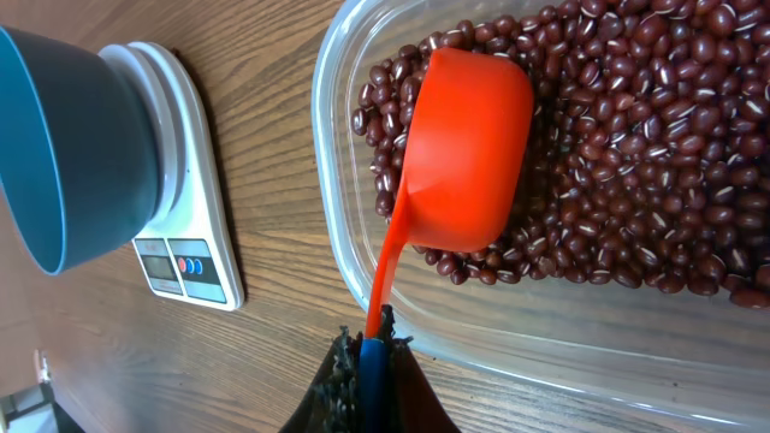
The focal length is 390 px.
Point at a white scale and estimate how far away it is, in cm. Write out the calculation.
Location: (183, 247)
Endpoints: (140, 42), (196, 303)
Apparent size = sqrt((196 - 140)^2 + (303 - 42)^2) = 267 px
Real size ≈ 21.3 cm
Depth = focal length * real size / apparent size = 390 * 21.3 / 267 = 31.1 cm
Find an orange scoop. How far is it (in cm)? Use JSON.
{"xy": [469, 130], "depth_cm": 10.7}
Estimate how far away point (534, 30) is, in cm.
12.3
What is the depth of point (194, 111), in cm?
28.3
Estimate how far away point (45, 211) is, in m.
0.321
